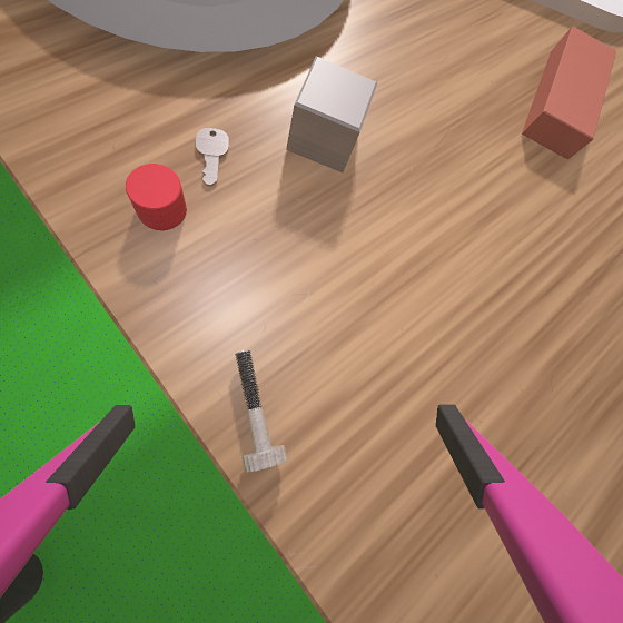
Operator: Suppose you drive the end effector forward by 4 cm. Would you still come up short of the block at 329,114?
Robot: yes
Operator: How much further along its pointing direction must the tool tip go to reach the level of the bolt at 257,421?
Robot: It's 3.0 cm.
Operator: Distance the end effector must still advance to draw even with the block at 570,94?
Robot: Approximately 17.5 cm.
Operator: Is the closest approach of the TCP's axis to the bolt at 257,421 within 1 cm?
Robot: no
